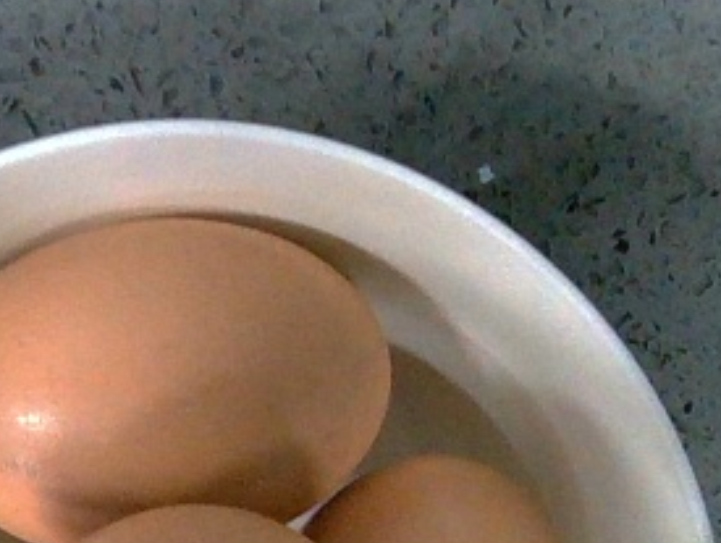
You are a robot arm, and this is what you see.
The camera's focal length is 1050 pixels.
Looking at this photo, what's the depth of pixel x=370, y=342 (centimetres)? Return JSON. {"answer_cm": 13.0}
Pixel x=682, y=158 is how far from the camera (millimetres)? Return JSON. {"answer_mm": 176}
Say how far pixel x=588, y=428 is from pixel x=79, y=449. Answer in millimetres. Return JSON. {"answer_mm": 60}
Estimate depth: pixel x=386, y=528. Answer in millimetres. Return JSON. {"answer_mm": 124}
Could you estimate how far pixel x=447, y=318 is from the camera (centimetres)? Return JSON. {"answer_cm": 13.5}
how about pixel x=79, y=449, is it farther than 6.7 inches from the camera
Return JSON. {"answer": false}
